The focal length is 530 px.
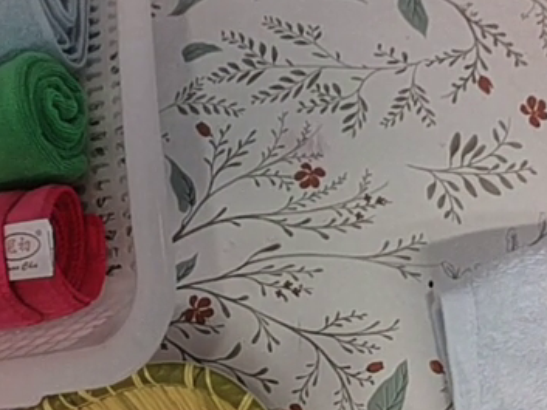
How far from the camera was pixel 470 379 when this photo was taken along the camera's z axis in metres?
0.23

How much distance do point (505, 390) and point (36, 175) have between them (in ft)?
0.83

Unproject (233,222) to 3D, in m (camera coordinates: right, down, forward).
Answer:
(-0.021, 0.009, 0.274)

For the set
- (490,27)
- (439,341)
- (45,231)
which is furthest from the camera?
(490,27)

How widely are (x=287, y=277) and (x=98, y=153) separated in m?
0.13

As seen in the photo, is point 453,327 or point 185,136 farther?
point 185,136

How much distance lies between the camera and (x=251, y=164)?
0.28 meters

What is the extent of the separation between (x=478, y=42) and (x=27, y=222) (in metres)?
0.25

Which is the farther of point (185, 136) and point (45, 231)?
point (185, 136)

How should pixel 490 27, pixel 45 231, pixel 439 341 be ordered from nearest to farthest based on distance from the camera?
pixel 45 231 < pixel 439 341 < pixel 490 27

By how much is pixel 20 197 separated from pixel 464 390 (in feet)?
0.75

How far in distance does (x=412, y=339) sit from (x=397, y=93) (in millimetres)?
129

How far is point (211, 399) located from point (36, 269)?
0.321 feet

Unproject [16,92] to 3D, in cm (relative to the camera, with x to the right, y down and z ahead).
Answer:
(-11.8, -5.1, 21.9)

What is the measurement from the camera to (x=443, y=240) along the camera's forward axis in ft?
0.84

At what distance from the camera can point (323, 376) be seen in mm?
255

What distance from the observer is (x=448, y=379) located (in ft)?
0.80

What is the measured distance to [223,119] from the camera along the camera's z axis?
0.931ft

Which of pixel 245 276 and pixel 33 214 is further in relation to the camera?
pixel 245 276

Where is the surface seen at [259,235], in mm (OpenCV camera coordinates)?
(-7, 16, 271)

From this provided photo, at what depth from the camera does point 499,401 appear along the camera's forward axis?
229 millimetres

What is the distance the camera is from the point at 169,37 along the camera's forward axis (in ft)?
0.98

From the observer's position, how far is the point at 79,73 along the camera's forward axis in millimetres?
295
